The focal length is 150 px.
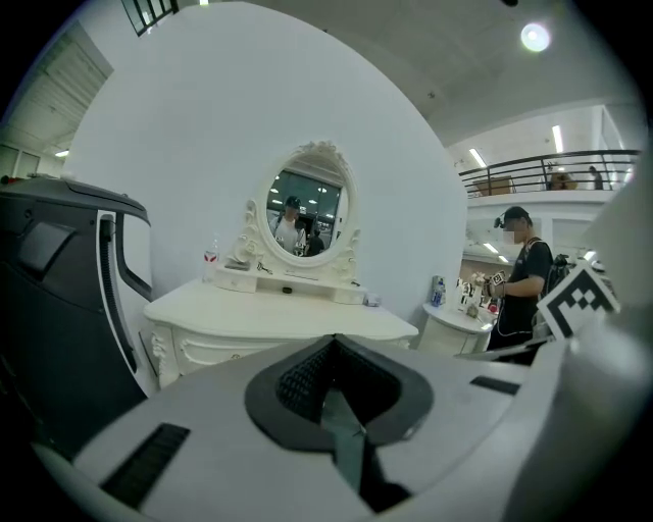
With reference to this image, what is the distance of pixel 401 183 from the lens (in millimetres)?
978

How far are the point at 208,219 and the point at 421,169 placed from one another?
1514 mm

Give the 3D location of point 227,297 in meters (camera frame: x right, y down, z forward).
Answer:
(-0.388, 0.144, 0.518)

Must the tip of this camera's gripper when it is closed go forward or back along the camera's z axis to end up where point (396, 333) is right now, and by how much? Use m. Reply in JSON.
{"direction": "forward", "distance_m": 0.429}

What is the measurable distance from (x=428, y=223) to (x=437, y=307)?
702mm

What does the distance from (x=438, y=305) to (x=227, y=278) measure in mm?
1467

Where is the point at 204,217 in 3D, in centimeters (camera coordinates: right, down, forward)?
(-58.6, -19.9, 59.9)

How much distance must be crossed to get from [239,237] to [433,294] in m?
1.476

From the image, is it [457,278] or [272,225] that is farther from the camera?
[457,278]

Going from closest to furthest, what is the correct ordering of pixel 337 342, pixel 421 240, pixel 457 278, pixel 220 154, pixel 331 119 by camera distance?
pixel 337 342
pixel 220 154
pixel 331 119
pixel 421 240
pixel 457 278

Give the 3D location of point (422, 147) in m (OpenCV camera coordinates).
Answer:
(0.825, -0.987, 1.045)

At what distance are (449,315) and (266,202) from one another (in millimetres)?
1422

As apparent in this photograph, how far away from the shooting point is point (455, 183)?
4.222 ft

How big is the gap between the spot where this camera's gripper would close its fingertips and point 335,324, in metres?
0.461

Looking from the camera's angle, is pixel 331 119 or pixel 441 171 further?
pixel 441 171

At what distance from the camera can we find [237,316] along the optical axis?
41.9 cm

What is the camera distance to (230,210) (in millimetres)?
643

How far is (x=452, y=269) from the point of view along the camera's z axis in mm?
1358

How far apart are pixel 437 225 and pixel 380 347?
1.467 meters

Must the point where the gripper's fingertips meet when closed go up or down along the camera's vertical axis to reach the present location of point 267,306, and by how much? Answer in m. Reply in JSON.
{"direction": "down", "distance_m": 0.124}

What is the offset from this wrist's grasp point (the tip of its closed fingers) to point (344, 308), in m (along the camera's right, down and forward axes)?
(0.068, 0.181, 0.607)

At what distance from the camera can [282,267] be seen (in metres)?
0.753

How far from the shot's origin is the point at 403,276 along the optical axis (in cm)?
107.0

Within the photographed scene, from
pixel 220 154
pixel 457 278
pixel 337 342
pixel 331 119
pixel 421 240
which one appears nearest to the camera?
pixel 337 342

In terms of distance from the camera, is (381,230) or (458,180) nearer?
(381,230)

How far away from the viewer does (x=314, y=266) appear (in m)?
0.810

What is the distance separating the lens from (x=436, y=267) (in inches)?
48.25
